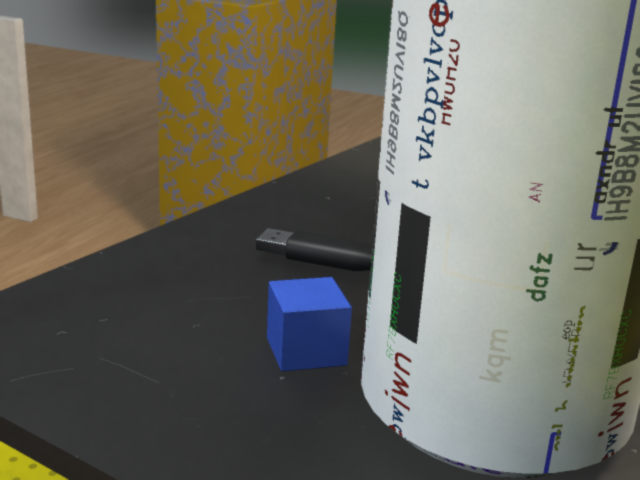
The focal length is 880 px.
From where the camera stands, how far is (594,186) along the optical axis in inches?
7.05

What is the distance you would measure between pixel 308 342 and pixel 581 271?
0.297ft

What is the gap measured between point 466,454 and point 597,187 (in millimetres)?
71

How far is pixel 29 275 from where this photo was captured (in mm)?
2584

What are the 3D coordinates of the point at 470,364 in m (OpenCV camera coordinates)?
(0.034, 0.028, 0.199)

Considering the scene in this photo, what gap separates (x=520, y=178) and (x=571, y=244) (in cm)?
1.8

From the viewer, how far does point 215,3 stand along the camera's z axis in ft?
8.149

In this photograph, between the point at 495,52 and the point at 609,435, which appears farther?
the point at 609,435

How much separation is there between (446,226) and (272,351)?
0.092 m

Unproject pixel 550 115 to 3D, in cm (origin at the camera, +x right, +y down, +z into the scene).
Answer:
(4.6, -2.5, 17.4)

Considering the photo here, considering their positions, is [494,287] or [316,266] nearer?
[494,287]

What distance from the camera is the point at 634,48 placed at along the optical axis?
0.169m

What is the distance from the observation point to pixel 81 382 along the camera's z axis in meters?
0.243

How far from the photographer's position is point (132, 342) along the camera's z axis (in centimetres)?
26.5

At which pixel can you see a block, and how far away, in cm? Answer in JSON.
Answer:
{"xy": [308, 323], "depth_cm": 24.9}

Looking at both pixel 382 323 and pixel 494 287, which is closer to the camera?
pixel 494 287

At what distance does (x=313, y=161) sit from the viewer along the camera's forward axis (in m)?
3.084

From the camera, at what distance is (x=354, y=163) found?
0.439 m
